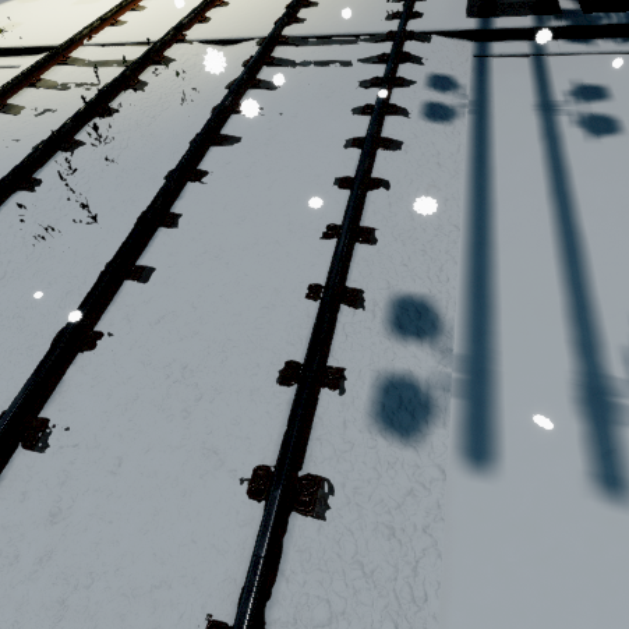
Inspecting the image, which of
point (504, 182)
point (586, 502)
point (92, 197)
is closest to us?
point (586, 502)

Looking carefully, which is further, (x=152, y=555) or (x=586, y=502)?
(x=586, y=502)

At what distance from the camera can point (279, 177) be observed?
5.04 m

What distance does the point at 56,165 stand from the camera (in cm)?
571

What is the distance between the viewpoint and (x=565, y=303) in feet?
12.6

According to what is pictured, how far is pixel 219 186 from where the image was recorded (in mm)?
5041

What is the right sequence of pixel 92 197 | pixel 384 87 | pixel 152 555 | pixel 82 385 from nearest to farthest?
pixel 152 555
pixel 82 385
pixel 92 197
pixel 384 87

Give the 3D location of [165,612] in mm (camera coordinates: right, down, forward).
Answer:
(-837, 1658, 2500)

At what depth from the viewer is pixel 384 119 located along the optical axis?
5.50 metres

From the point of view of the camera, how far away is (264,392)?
10.9ft

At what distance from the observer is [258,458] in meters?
3.01

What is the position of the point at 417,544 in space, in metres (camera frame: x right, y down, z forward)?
(0.61, 1.36, 2.75)

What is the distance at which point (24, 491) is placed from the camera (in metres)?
3.00

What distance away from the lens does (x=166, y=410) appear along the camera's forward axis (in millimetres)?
3299

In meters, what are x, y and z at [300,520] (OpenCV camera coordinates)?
(-0.09, 1.25, 2.75)

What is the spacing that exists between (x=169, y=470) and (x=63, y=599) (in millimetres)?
887

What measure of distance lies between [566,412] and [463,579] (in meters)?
1.36

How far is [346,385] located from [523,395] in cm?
128

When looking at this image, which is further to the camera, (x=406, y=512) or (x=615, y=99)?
(x=615, y=99)

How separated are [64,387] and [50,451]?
0.53 metres

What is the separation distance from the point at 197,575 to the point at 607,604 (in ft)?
7.39

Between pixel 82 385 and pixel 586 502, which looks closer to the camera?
pixel 586 502

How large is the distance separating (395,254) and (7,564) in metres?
3.68
